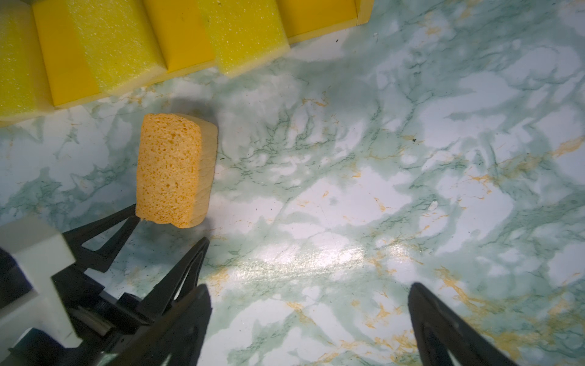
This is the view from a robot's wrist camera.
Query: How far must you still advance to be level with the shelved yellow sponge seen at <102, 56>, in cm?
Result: 17.1
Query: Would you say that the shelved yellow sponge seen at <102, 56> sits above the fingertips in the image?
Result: yes
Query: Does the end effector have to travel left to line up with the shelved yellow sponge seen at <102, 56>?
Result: yes
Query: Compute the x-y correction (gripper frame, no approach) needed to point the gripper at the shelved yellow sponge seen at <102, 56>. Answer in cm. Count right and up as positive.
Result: [-20.4, 9.9]
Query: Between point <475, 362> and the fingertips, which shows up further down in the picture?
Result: point <475, 362>
